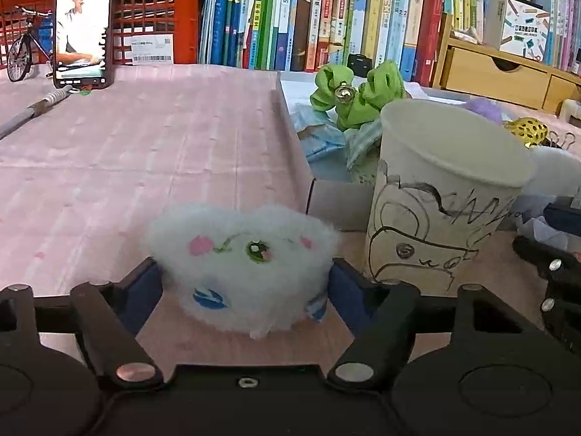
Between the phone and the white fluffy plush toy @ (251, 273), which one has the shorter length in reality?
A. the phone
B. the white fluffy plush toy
B

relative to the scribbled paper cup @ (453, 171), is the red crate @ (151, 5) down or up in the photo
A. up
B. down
A

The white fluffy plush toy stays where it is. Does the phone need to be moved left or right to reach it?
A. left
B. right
B

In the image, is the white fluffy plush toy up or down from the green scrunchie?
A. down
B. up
A

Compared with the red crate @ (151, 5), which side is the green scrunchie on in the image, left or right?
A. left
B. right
B

